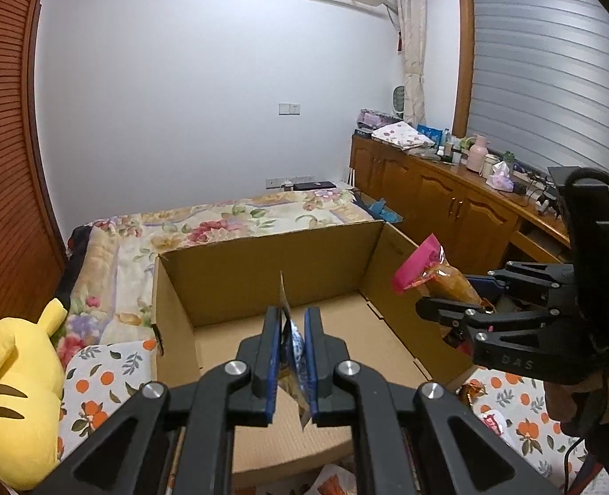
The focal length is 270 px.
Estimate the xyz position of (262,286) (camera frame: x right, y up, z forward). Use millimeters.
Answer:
(-55, -51, 349)

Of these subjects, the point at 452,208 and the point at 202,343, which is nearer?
the point at 202,343

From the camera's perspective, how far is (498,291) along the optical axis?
0.18 metres

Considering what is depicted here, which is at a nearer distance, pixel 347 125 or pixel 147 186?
pixel 147 186

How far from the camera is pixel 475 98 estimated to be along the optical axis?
1445 millimetres

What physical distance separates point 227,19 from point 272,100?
2.423 ft

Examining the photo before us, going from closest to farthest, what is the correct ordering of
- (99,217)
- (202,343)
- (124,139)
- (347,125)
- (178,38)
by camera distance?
(202,343)
(178,38)
(124,139)
(99,217)
(347,125)

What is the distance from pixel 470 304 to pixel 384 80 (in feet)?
8.07

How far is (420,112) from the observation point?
1.81m

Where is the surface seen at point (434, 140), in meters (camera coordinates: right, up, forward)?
(0.958, 0.781, 1.713)

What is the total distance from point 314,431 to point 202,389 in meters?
0.23

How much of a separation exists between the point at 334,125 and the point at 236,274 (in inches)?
81.85

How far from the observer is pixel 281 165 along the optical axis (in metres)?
2.11

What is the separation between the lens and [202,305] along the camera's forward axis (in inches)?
12.88

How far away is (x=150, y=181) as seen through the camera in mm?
1717

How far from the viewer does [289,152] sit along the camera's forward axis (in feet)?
6.81

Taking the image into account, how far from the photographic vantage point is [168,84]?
141.2 centimetres
